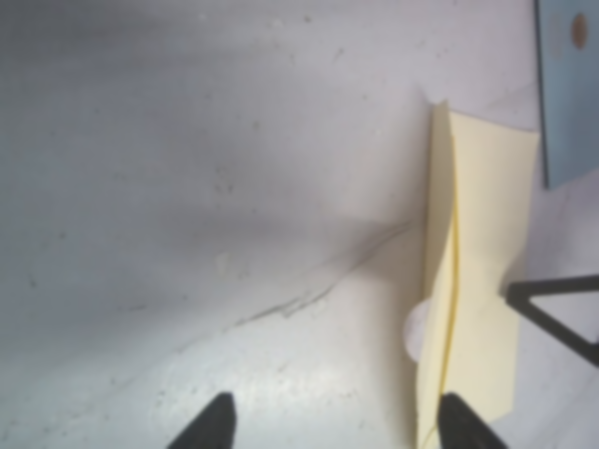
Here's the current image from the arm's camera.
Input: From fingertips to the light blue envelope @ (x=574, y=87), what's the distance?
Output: 30.9cm.
